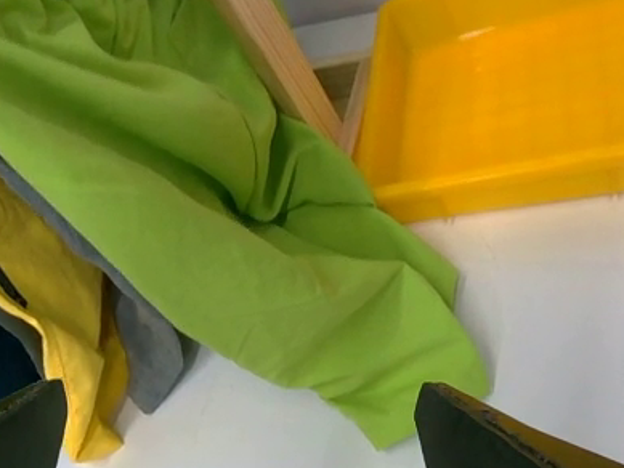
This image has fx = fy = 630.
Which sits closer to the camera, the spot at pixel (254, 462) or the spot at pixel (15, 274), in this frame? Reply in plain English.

Going with the spot at pixel (15, 274).

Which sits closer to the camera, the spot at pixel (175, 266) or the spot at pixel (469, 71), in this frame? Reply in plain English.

Going with the spot at pixel (175, 266).

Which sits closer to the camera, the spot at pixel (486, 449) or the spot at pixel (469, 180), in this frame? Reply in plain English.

Going with the spot at pixel (486, 449).

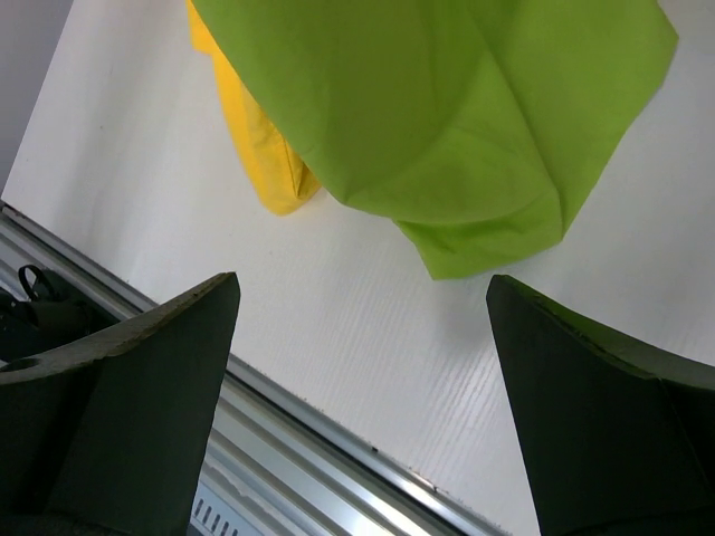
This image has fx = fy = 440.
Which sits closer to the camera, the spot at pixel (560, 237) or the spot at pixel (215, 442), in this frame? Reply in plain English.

Going with the spot at pixel (560, 237).

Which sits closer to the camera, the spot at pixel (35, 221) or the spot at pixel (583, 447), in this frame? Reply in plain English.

Going with the spot at pixel (583, 447).

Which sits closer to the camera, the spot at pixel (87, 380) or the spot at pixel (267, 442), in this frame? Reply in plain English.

Going with the spot at pixel (87, 380).

